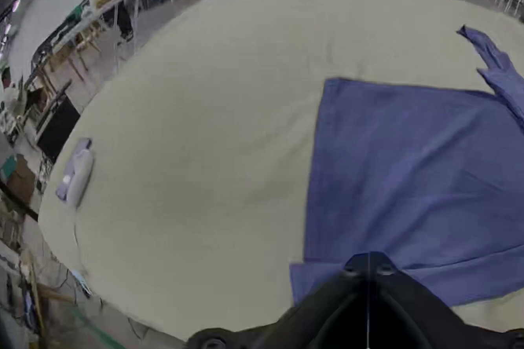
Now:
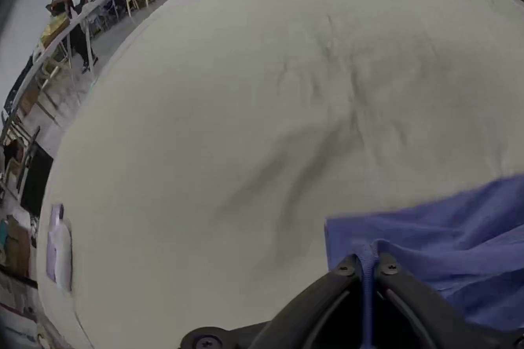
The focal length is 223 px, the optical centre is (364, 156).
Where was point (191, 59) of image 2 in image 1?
[232, 47]
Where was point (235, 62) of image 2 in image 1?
[268, 55]
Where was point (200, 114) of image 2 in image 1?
[234, 88]
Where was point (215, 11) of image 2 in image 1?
[257, 12]
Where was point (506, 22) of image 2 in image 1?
[514, 53]
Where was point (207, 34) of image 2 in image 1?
[248, 30]
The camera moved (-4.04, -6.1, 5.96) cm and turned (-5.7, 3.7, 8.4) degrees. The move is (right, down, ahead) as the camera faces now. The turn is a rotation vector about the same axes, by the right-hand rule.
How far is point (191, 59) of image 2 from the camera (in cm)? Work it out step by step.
In image 1: (232, 47)
Lens distortion: too large to triangulate
Depth by eye ≈ 35.0 cm
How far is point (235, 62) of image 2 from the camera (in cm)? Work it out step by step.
In image 1: (268, 55)
Lens distortion: too large to triangulate
Depth by eye ≈ 34.2 cm
